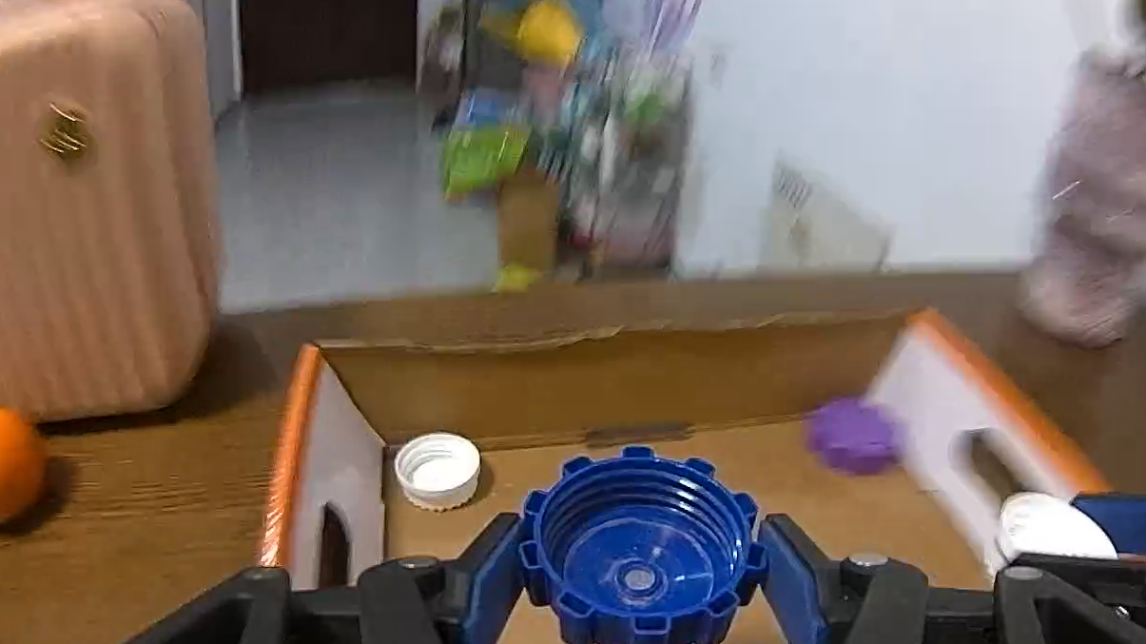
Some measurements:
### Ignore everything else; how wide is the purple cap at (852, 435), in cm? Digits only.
5.2

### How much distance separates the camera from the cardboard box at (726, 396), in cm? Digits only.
39.3

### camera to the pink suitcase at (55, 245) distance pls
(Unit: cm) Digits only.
26.7

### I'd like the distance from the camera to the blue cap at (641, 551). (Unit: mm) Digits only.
146

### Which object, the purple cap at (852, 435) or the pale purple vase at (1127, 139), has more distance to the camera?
pale purple vase

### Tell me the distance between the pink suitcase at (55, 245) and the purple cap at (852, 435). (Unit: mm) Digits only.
440

